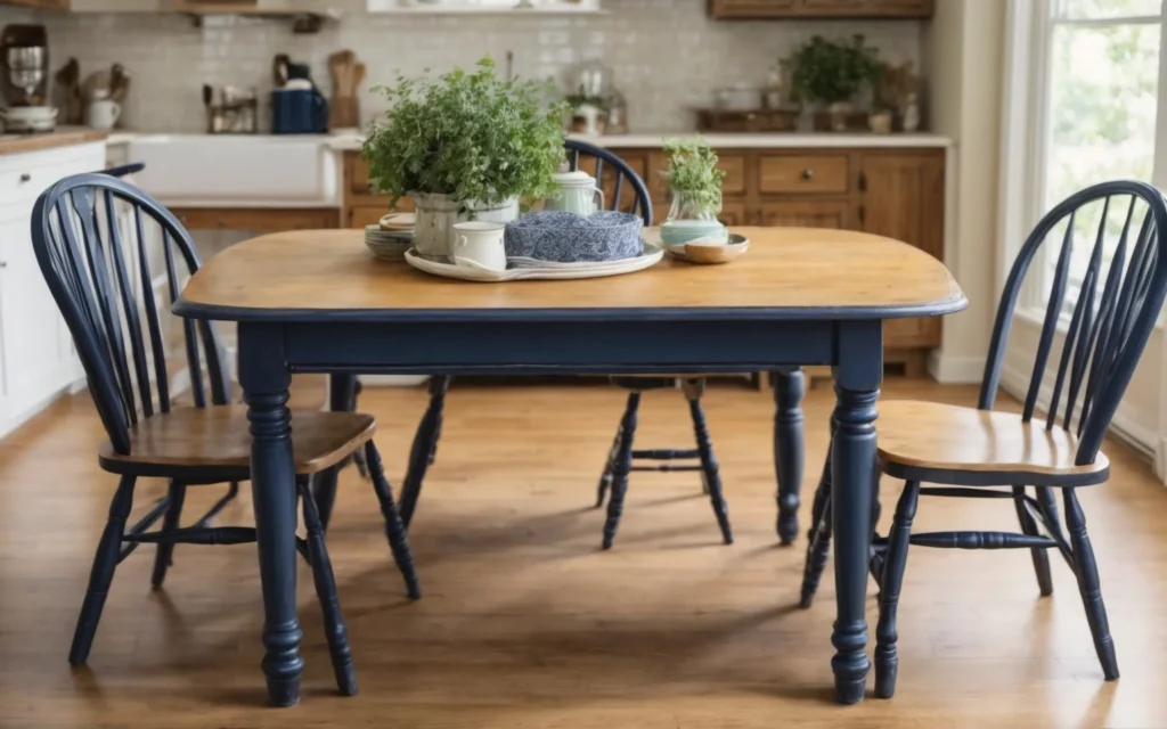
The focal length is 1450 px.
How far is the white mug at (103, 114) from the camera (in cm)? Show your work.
Edges: (86, 114), (120, 114)
True size: about 14.0 cm
Size in the image = 120 - 86 = 34 px
Distance = focal length * true size / size in the image = 1450 * 14.0 / 34 = 597.1 cm
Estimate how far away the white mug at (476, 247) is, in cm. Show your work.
Edges: (452, 247), (505, 247)
True size: about 9.4 cm
Size in the image = 505 - 452 = 53 px
Distance = focal length * true size / size in the image = 1450 * 9.4 / 53 = 257.2 cm
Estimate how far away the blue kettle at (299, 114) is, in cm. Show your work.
Edges: (271, 110), (328, 110)
True size: about 22.6 cm
Size in the image = 328 - 271 = 57 px
Distance = focal length * true size / size in the image = 1450 * 22.6 / 57 = 574.9 cm
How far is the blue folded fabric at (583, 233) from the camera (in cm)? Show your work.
Edges: (505, 236), (643, 236)
True size: about 25.5 cm
Size in the image = 643 - 505 = 138 px
Distance = focal length * true size / size in the image = 1450 * 25.5 / 138 = 267.9 cm
